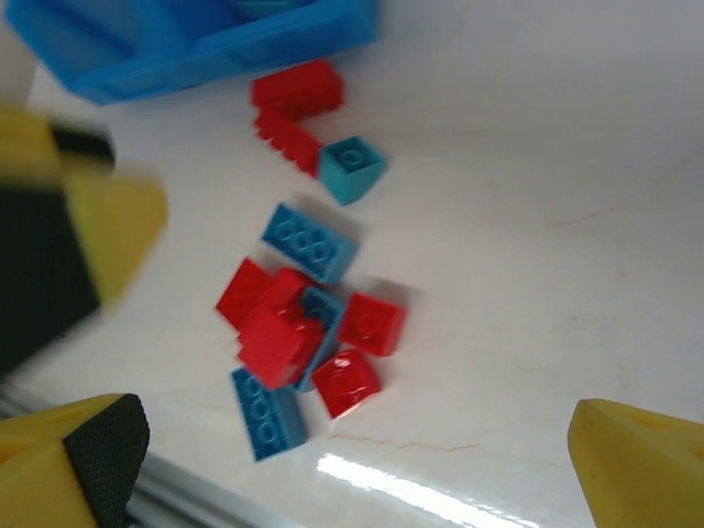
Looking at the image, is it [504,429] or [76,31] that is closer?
[504,429]

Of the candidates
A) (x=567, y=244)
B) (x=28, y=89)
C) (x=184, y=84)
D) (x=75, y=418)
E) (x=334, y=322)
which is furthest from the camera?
(x=28, y=89)

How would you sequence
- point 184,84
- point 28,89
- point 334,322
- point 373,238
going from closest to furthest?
point 334,322 → point 373,238 → point 184,84 → point 28,89

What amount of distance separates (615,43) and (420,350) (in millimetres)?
210

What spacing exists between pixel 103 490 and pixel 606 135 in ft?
0.888

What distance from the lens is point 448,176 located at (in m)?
0.276

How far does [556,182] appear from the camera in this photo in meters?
0.247

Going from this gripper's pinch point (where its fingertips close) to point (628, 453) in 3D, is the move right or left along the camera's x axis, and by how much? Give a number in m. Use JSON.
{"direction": "right", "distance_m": 0.048}

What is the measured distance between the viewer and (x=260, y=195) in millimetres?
346

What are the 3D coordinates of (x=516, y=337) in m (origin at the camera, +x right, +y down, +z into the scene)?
(0.095, 0.041, 0.245)

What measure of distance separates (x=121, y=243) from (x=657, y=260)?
24.2 cm

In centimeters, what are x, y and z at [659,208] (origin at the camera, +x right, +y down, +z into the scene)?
(16.0, -2.9, 22.2)

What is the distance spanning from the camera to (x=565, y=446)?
22.6 cm

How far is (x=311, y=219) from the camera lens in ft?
0.961

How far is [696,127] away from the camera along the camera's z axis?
219mm

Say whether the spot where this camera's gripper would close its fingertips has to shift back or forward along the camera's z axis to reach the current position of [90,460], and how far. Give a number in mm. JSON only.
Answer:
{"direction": "back", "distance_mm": 17}

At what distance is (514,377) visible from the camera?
9.53 inches

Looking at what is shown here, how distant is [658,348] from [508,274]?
8.1cm

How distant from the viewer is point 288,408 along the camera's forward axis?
29.1 centimetres

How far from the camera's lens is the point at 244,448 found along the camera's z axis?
0.319 metres

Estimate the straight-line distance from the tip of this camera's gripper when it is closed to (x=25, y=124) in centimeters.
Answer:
16.3

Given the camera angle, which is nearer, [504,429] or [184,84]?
[504,429]

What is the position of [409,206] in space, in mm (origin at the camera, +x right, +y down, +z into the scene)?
(40, -38, 286)

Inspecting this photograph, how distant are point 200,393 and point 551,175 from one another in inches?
11.77

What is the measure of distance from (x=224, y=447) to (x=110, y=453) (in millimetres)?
270

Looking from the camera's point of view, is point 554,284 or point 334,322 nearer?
point 554,284

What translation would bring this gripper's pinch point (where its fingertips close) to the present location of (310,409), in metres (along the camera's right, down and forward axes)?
(-0.028, 0.067, 0.204)
